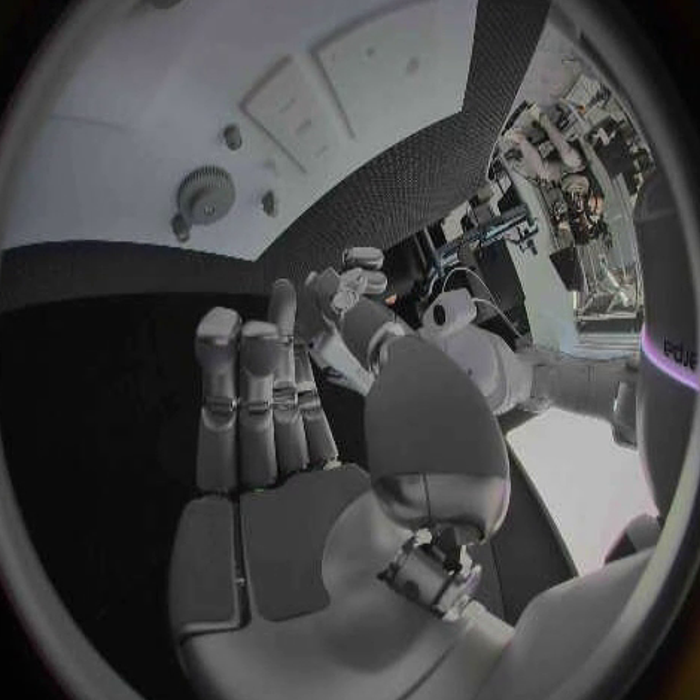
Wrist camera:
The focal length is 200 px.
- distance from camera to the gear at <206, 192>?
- Roughly 5.6 inches
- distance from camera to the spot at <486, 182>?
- Roughly 15.8 inches
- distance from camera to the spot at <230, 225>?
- Roughly 8.6 inches
